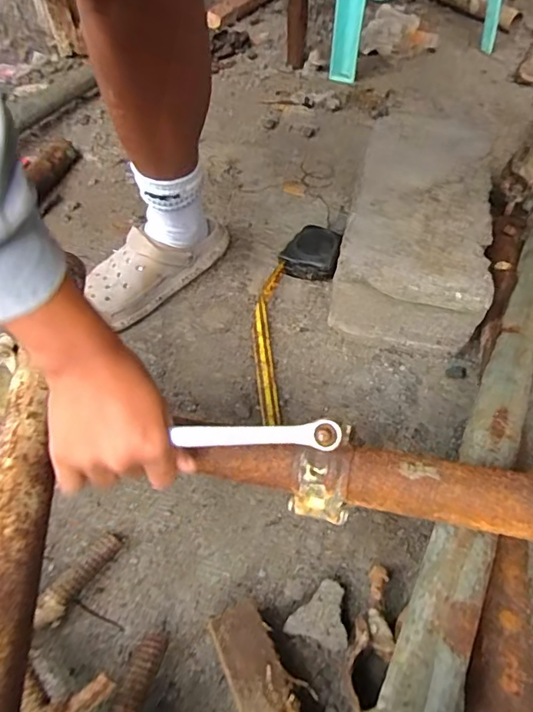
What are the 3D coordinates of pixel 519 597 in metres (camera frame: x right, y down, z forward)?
(0.205, 0.195, 0.407)

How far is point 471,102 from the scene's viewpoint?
1082 mm

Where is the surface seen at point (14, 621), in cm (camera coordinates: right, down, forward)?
(-16.0, 16.9, 32.0)

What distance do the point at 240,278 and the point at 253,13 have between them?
1074 mm

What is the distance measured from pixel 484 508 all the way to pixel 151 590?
1.093 ft

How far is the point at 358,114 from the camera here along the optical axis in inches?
41.85

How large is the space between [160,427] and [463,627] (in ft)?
0.855

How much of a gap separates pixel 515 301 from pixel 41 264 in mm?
502

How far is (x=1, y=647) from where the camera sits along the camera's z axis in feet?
1.011

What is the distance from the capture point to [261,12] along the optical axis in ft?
4.624

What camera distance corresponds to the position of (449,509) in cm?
37.7

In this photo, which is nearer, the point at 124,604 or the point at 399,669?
the point at 399,669

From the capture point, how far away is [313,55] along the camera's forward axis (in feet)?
3.852

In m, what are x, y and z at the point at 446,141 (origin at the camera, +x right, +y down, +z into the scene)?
(0.274, -0.325, 0.763)

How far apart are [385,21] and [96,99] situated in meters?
0.785

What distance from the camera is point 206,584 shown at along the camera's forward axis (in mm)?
509

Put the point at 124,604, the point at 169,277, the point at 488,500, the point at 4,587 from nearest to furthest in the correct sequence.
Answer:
the point at 4,587 → the point at 488,500 → the point at 124,604 → the point at 169,277

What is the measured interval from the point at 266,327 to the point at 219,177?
39.5 cm

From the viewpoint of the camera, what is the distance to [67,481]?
37.2cm

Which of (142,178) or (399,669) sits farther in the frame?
(142,178)

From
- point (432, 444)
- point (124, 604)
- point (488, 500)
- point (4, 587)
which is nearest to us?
point (4, 587)

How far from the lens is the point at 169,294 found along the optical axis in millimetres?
753
